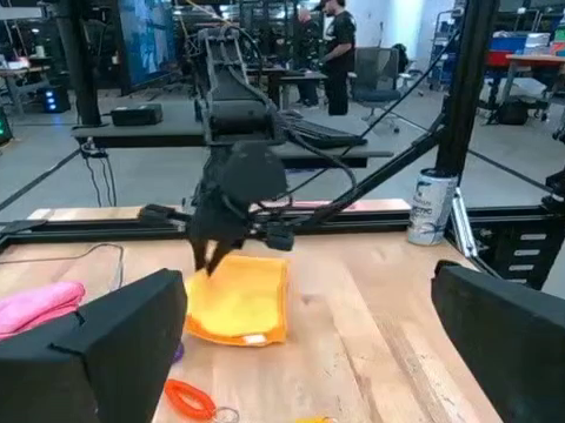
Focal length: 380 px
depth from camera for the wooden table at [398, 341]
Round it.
Its depth is about 46 cm.
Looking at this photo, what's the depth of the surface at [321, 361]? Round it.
Roughly 43 cm from the viewpoint.
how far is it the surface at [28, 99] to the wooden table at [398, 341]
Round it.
My estimate is 494 cm.
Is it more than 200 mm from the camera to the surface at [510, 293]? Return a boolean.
false
